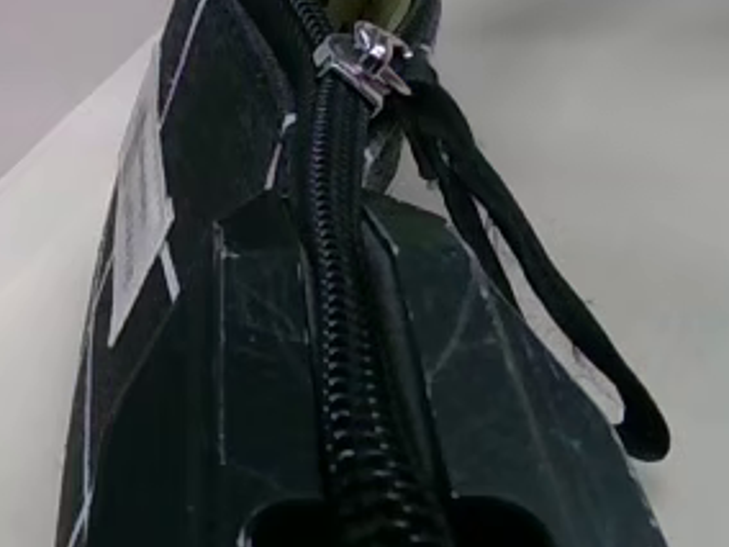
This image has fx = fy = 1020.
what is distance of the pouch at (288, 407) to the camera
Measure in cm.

6.7 cm

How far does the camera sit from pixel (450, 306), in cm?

7.4 cm

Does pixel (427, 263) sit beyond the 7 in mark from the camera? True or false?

false

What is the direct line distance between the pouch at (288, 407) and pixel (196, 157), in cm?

6.8 cm

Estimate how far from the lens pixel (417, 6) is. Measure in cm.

13.8 cm

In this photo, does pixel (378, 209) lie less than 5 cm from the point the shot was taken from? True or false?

false

